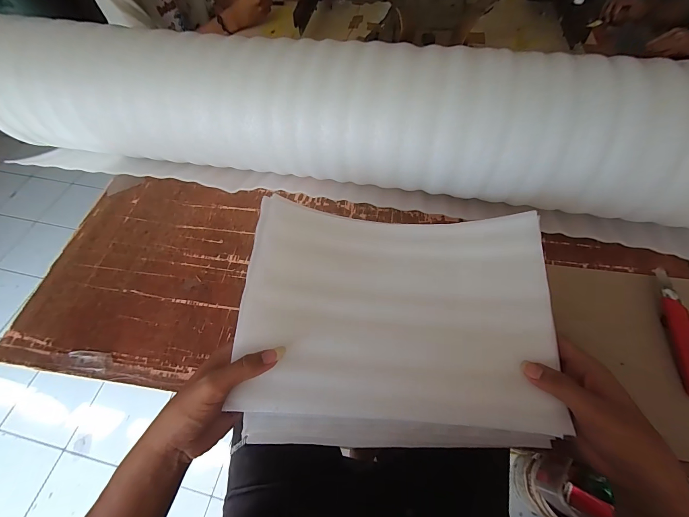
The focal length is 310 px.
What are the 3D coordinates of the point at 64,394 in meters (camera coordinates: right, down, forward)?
(-1.166, 0.568, 1.275)

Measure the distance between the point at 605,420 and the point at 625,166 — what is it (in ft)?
0.988

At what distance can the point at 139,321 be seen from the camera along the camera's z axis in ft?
1.472

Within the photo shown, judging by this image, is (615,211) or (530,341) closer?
(530,341)

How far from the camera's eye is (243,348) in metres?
0.322

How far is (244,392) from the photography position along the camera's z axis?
1.017 ft

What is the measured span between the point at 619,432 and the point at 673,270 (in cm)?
32.9

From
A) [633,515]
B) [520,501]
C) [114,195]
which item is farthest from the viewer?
[520,501]

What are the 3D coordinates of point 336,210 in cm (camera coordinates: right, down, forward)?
(-1.5, -8.4, 54.1)

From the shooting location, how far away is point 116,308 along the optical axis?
1.535 ft

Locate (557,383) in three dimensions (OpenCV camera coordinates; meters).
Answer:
(0.207, 0.122, 0.298)

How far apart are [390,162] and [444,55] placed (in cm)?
15.7

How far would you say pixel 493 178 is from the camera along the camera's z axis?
1.385 feet

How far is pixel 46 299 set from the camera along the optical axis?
47.6 cm

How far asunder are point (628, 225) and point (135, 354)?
76.6 cm

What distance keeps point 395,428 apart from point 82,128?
67.1 cm

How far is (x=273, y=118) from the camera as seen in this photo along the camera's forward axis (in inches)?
16.82

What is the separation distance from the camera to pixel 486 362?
0.338 metres

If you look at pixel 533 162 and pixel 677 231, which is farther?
pixel 677 231

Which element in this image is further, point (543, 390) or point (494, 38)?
point (494, 38)

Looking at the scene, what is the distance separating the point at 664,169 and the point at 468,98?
0.835ft

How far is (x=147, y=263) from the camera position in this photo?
1.649ft

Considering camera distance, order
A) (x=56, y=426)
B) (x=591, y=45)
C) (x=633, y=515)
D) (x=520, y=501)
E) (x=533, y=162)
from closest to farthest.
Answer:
(x=633, y=515)
(x=533, y=162)
(x=591, y=45)
(x=520, y=501)
(x=56, y=426)
